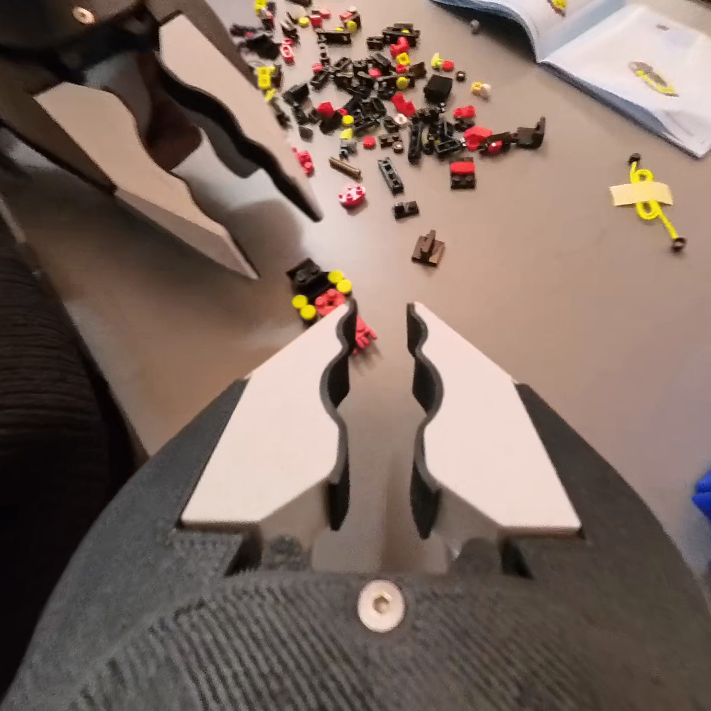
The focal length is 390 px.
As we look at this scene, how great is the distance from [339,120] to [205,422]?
26.1cm

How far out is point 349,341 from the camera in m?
0.130

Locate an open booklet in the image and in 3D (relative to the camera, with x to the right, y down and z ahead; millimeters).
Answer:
[621, 48], at (199, -229, 263)

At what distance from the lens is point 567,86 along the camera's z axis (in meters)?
0.261

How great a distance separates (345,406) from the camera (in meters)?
0.199

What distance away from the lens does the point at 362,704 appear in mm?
44

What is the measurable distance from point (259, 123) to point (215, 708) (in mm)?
204

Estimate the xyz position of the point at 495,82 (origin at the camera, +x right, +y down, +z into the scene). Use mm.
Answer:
(106, -204, 271)

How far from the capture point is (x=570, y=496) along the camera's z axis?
0.066m

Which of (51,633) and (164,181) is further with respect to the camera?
(164,181)

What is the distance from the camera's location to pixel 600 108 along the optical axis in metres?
0.250

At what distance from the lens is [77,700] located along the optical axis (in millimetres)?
46

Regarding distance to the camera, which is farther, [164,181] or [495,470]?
[164,181]

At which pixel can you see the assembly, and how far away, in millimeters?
(317, 285), 212 millimeters

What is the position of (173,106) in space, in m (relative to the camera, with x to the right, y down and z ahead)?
(-0.099, -0.138, 0.216)

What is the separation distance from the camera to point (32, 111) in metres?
0.153

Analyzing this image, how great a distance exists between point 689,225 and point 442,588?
0.266 meters

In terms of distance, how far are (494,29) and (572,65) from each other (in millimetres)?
76

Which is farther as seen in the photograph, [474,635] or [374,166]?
[374,166]
